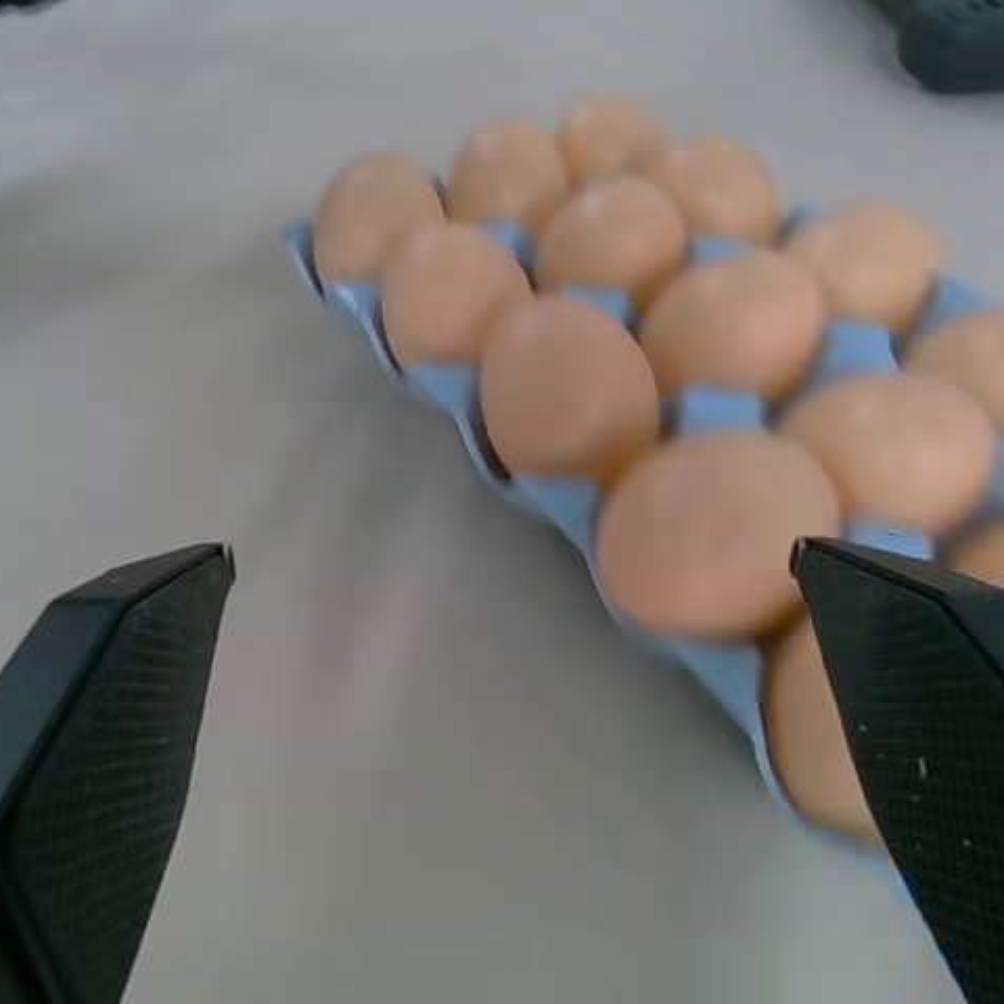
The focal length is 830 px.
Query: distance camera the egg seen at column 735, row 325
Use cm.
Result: roughly 18 cm
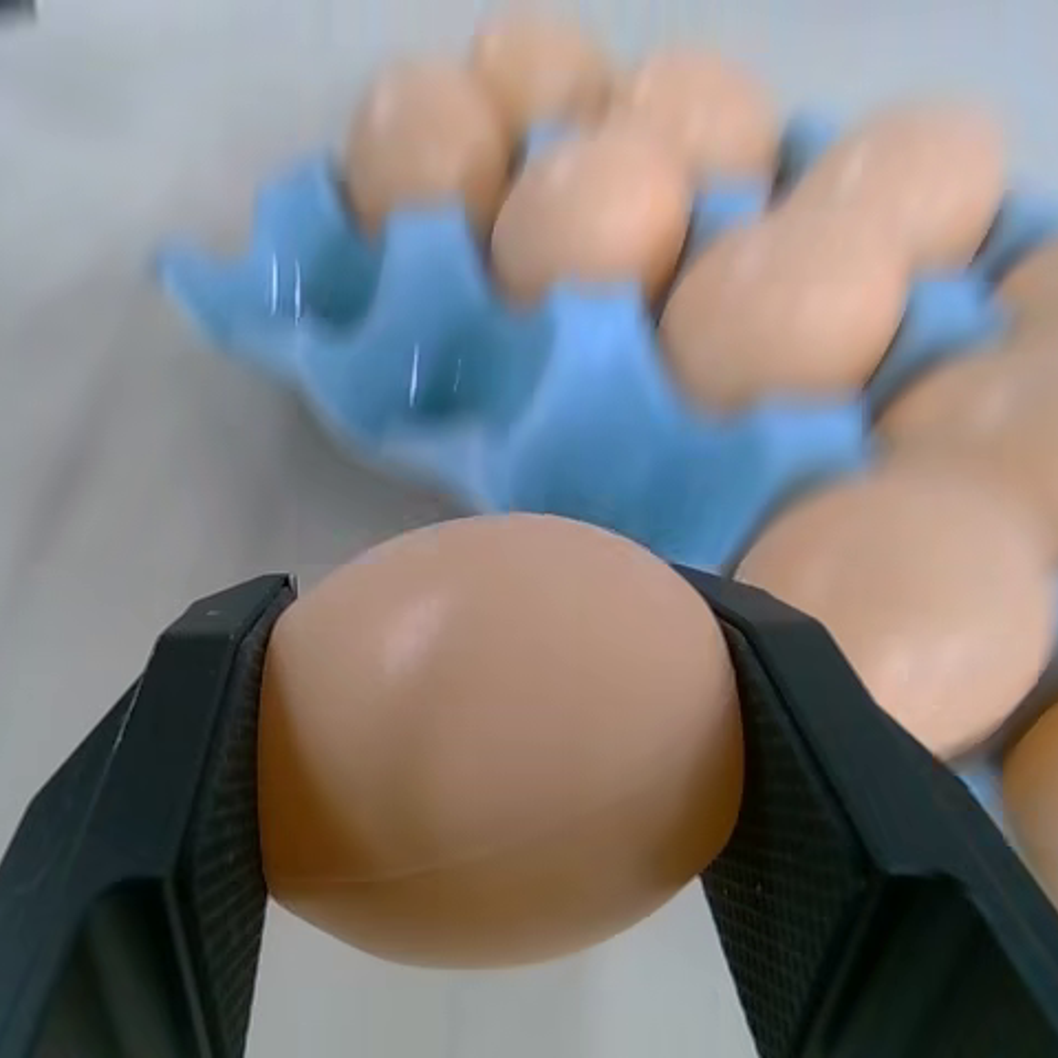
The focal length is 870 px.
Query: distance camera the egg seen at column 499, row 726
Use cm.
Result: roughly 7 cm
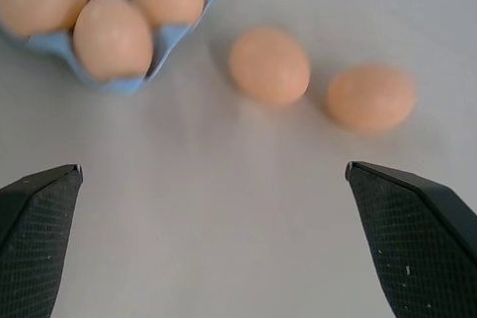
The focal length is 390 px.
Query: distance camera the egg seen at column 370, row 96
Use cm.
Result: roughly 19 cm
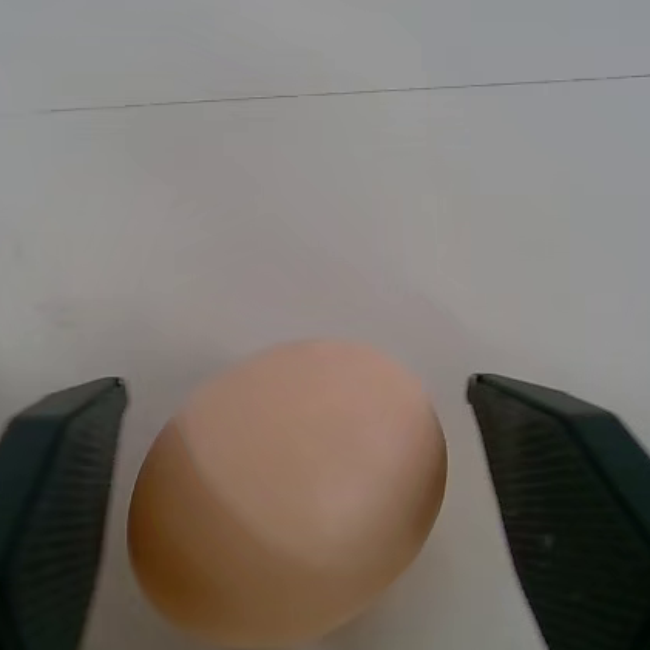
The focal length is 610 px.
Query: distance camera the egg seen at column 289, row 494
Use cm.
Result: roughly 8 cm
